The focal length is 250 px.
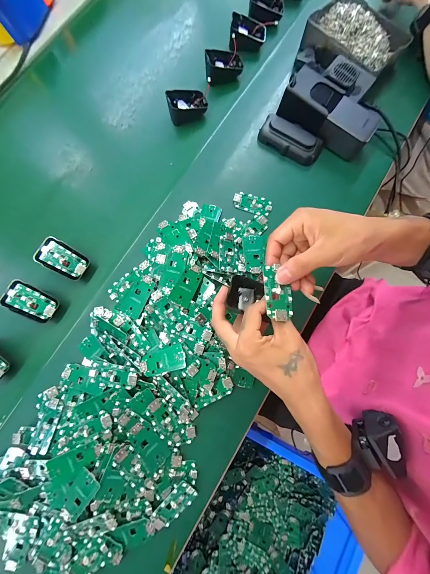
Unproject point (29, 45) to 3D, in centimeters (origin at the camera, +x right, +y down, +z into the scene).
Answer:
(-37.5, -48.8, 49.7)

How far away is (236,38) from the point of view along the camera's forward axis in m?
0.46

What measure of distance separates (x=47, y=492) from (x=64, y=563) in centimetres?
8.9

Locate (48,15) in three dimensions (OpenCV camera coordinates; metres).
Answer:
(-0.343, -0.559, 0.508)

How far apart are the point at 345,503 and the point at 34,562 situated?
0.38 metres

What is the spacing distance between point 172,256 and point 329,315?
0.33 metres

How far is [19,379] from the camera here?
0.38m

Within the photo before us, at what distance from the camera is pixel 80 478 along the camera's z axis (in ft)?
0.99

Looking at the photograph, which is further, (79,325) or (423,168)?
(423,168)

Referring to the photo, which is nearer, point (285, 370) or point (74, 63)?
point (285, 370)

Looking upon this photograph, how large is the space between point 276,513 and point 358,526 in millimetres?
484

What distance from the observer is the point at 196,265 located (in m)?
0.36

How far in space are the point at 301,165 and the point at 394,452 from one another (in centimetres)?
41.9

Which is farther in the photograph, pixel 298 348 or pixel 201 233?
pixel 201 233

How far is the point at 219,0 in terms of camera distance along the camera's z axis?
2.626ft

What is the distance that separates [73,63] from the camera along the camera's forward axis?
586mm

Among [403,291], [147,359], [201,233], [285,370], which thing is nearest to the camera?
[285,370]

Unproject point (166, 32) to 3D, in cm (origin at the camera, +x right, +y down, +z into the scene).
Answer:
(-9.8, -51.7, 50.1)

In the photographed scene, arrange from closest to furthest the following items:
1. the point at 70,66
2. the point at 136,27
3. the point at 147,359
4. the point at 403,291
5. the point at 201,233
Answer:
1. the point at 147,359
2. the point at 201,233
3. the point at 403,291
4. the point at 70,66
5. the point at 136,27

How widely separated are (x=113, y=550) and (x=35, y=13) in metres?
0.92

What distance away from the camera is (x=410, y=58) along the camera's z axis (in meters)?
0.47

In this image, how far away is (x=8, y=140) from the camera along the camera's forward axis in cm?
47.6

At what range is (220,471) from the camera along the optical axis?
34.5cm
